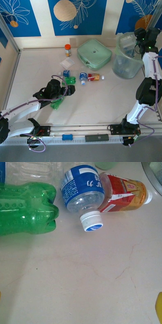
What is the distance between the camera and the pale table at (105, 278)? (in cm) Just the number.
26.1
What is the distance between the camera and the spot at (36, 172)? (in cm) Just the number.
18.7
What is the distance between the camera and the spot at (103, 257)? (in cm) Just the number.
27.2
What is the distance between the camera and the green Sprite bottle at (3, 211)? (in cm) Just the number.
15.2
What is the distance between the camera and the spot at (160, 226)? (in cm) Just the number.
38.9
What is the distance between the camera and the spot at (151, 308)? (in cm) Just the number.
28.8
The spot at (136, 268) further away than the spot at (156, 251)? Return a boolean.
False
